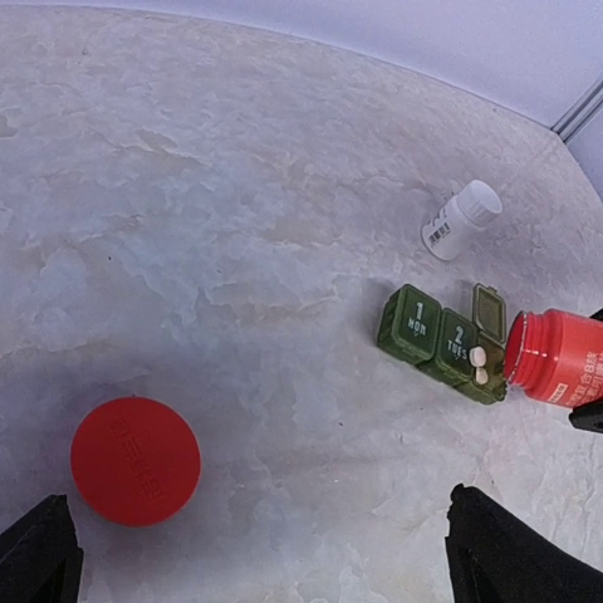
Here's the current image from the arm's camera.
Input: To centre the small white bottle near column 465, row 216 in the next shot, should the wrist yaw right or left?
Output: right
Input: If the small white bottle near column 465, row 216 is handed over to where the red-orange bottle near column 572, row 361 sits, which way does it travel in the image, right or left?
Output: right
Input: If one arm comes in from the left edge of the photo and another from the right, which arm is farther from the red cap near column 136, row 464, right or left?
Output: right
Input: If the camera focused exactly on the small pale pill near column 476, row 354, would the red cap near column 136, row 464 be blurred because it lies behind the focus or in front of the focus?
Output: in front of the focus
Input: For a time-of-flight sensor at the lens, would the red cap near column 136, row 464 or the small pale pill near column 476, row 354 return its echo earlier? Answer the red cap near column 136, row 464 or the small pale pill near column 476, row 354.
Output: the red cap
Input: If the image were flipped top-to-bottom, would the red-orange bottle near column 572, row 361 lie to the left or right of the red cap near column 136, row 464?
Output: right
